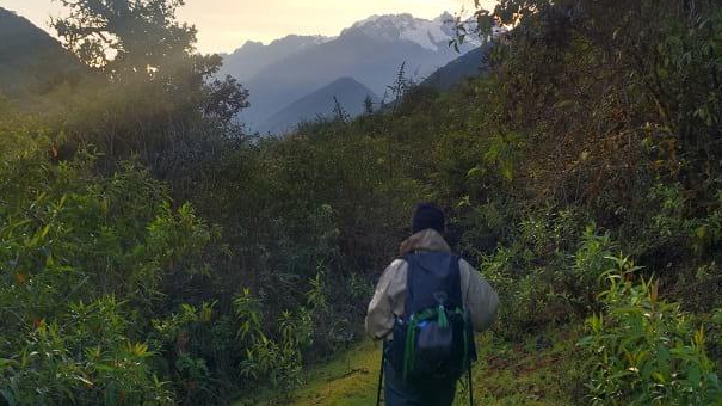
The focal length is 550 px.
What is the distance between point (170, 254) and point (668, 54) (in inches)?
235

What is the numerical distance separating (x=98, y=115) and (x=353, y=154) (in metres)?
7.01

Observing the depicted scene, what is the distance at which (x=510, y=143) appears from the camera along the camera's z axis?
5.82 meters

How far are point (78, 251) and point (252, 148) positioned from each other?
978 cm

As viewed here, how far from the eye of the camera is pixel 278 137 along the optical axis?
58.2ft

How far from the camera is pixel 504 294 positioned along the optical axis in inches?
287

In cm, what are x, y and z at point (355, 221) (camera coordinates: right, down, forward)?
(-14, 43, 1270)

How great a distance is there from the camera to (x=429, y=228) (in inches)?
165

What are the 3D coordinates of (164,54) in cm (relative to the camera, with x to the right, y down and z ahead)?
(-967, -729, 2696)

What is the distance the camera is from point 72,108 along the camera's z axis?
48.7ft

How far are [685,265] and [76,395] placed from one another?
607 centimetres

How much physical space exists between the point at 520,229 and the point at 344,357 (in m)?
3.67

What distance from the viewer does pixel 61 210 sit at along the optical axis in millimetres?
5426

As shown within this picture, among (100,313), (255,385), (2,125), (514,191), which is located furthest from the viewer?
(514,191)

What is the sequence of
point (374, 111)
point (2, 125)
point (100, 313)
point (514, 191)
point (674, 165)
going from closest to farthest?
point (100, 313) < point (674, 165) < point (2, 125) < point (514, 191) < point (374, 111)

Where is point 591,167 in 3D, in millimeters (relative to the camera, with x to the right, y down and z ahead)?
(2666, -406, 6304)

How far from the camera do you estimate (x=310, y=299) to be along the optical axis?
9209 millimetres

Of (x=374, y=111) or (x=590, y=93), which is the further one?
(x=374, y=111)

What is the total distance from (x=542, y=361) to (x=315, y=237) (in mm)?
6747

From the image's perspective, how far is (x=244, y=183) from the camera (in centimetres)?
1277

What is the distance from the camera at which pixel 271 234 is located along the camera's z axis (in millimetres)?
11979

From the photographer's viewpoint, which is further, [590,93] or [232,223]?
[232,223]

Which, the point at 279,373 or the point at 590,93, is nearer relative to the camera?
the point at 590,93
